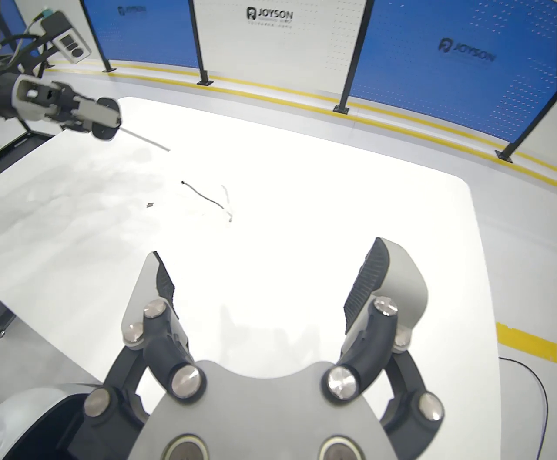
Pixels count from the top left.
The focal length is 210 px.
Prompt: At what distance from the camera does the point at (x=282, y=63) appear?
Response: 70.3 inches, roughly.

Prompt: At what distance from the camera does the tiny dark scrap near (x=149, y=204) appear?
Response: 15.0 inches, roughly.

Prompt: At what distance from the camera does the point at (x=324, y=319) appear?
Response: 10.7 inches, roughly.

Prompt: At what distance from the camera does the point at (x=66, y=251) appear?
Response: 12.6 inches, roughly.

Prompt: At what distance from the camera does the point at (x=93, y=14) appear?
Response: 74.1 inches, roughly.

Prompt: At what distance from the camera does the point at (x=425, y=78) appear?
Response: 61.7 inches, roughly.

